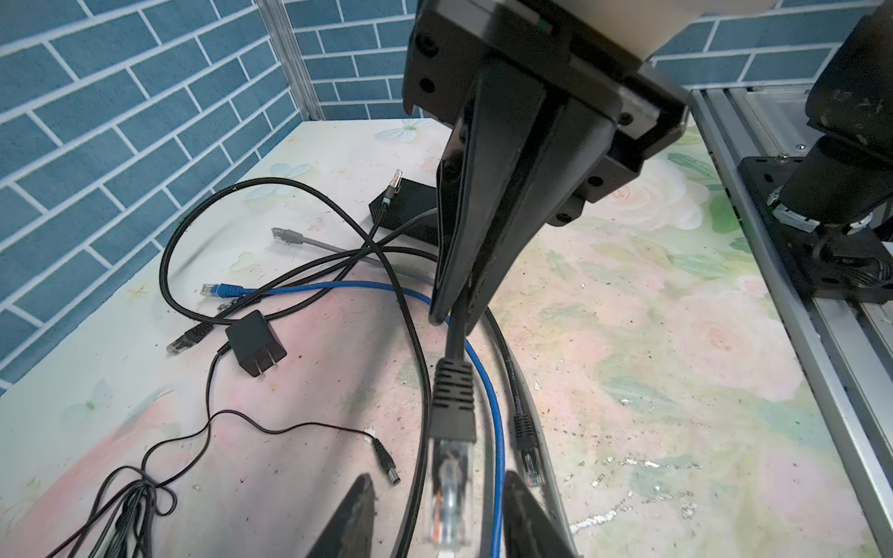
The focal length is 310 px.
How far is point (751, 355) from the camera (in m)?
0.243
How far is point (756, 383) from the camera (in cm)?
23.1
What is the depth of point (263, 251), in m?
0.413
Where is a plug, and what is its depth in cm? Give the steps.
Pixel: (258, 349)
Opposite edges: (239, 319), (269, 367)
Apparent size = √((269 - 239)² + (367 - 319)²) = 57 px
Real size ≈ 5.5 cm
Distance from the camera = focal length · real size / apparent size = 310 · 5.5 / 57 = 29.9 cm
